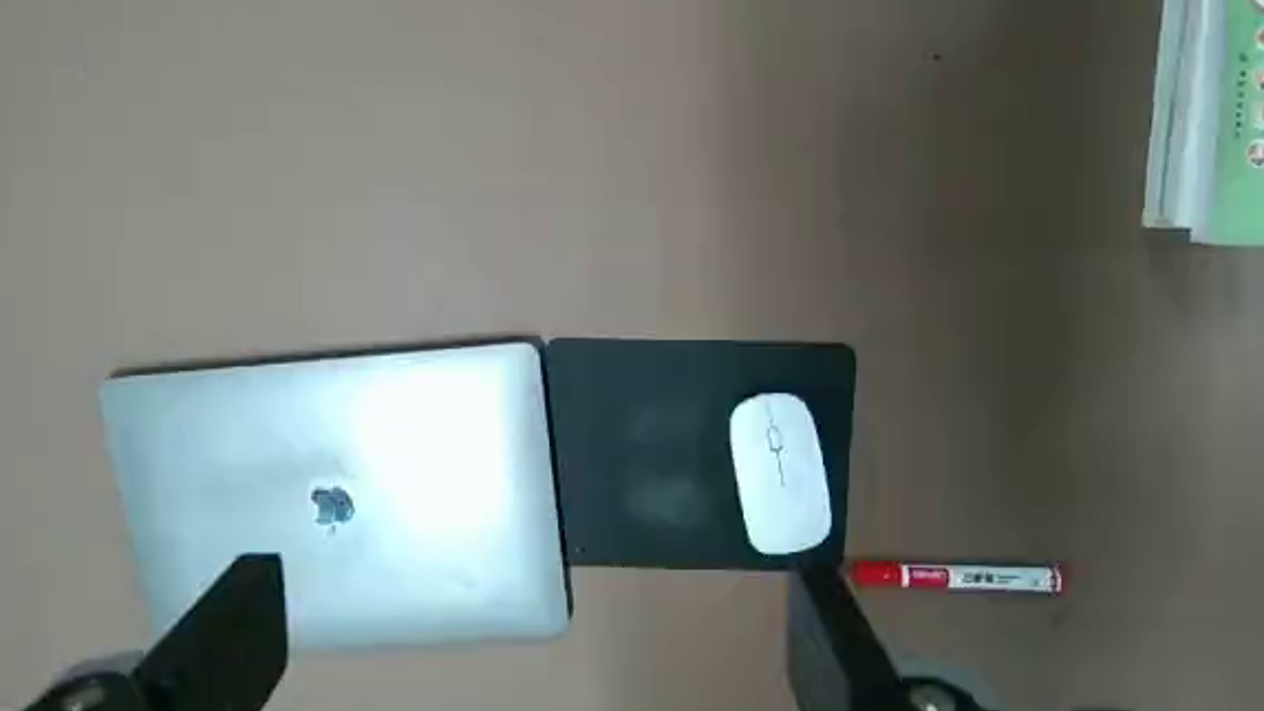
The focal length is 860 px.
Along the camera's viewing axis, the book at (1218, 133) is 49.5 centimetres out.
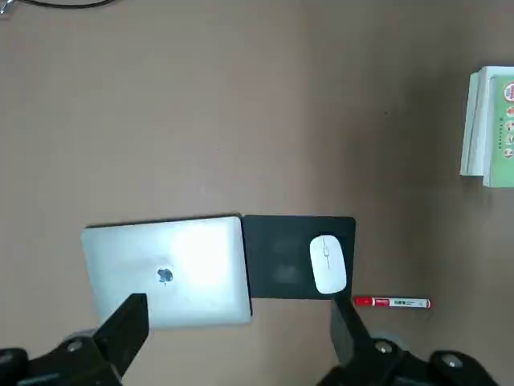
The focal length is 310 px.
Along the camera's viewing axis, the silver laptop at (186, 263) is 59.0 centimetres out.
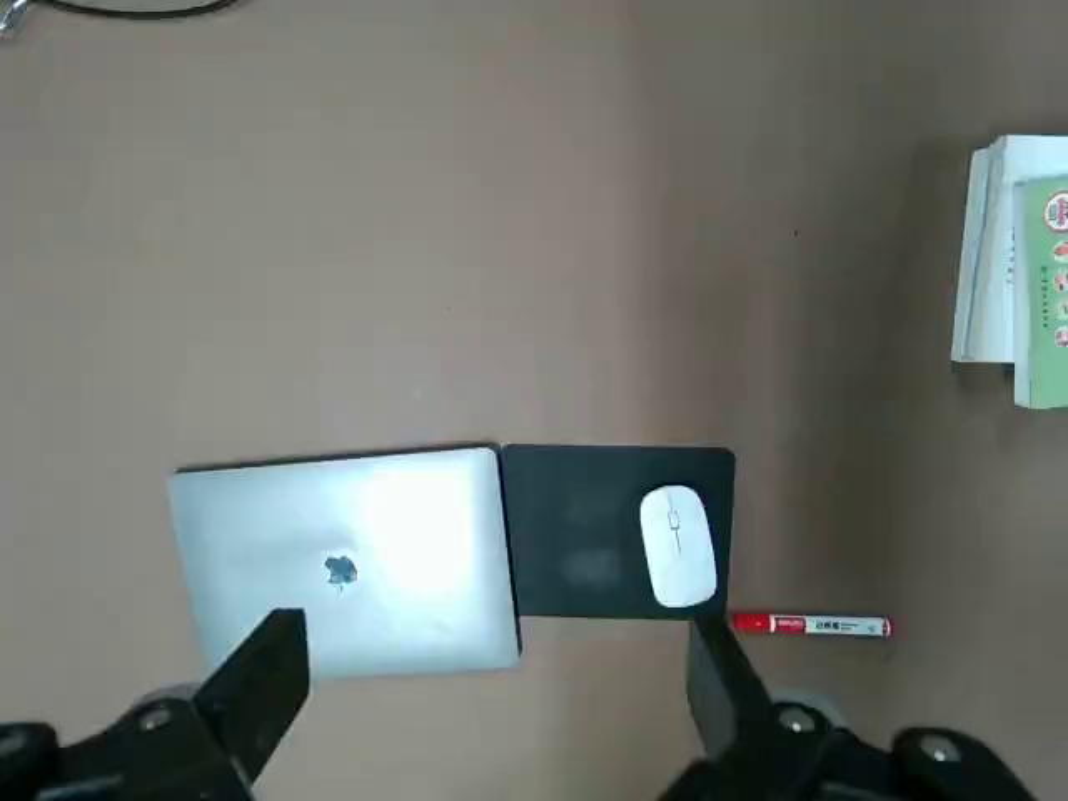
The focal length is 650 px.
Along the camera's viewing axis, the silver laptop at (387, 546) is 59.2 centimetres out.
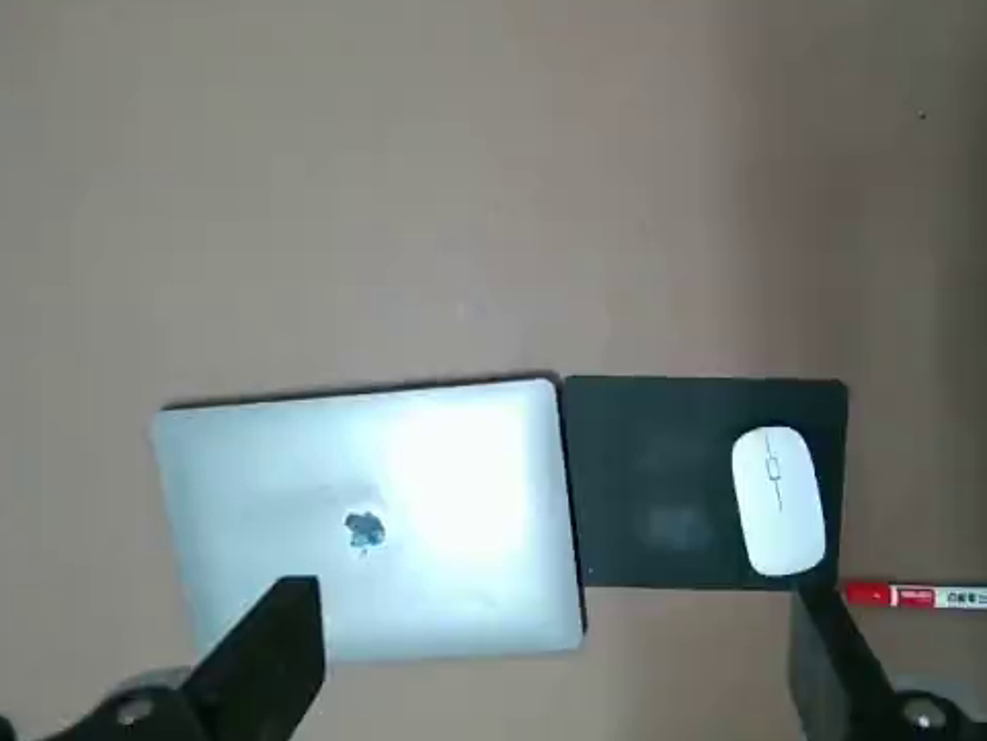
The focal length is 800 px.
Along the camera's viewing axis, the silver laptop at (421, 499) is 59.4 centimetres out.
